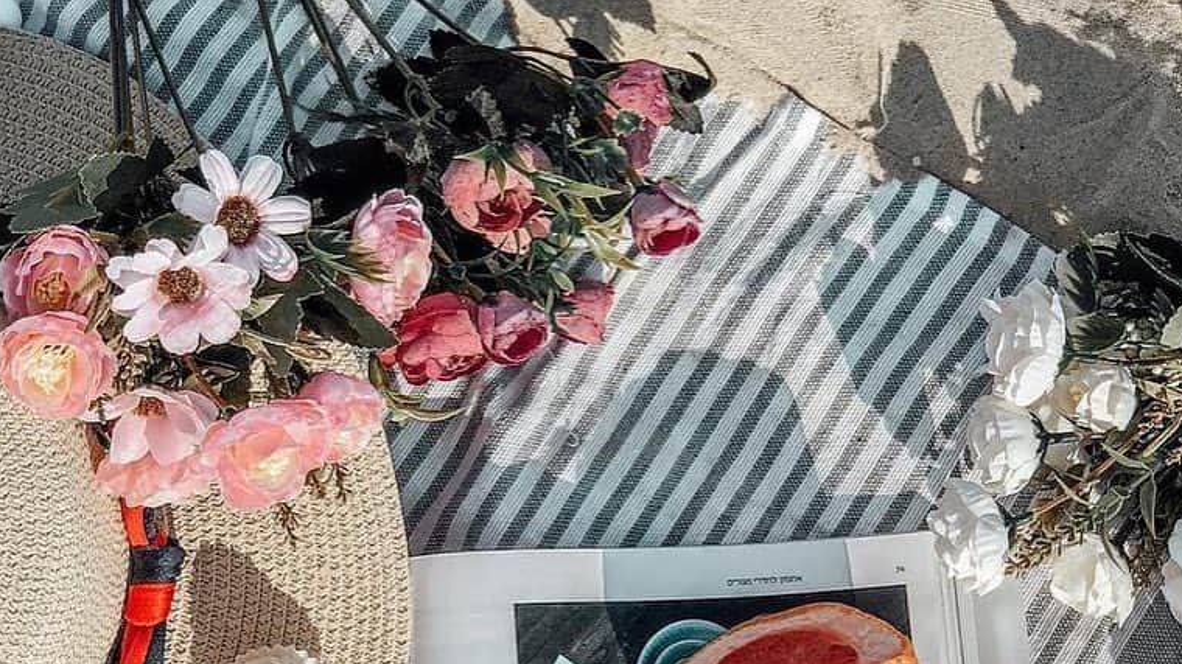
In this image, the depth of the bouquet of pink flowers is roughly 27.6 inches.
